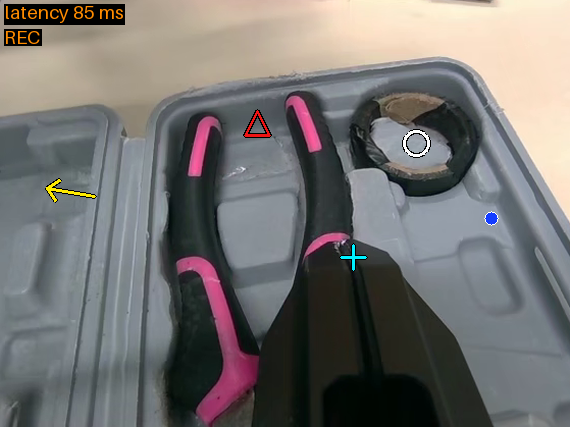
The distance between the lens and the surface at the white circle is 144 millimeters.
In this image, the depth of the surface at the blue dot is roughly 130 millimeters.
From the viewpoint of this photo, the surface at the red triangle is 157 millimeters away.
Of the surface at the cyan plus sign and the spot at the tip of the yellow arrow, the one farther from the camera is the spot at the tip of the yellow arrow.
